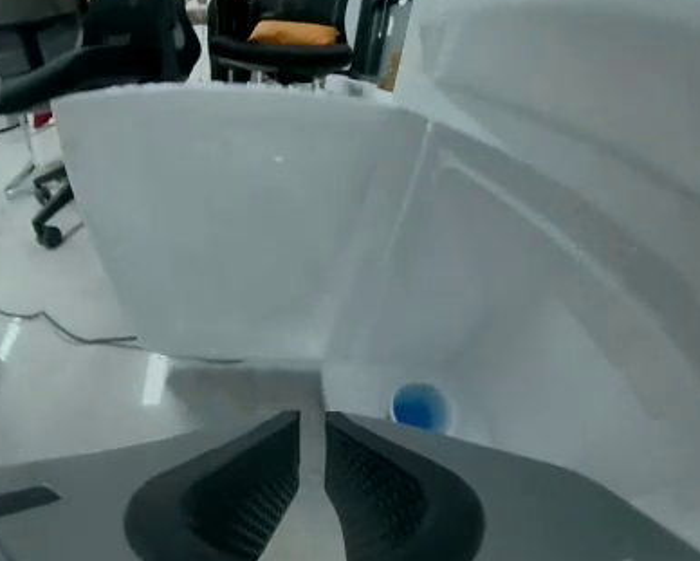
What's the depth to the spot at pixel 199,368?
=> 394 millimetres.
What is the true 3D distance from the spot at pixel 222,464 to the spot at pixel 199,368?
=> 402 millimetres.
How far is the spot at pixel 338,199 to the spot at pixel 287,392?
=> 312 millimetres.
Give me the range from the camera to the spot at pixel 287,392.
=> 407 millimetres.
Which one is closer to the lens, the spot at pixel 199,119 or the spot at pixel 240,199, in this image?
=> The spot at pixel 199,119.
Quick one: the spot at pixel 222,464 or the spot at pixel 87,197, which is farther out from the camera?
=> The spot at pixel 87,197.
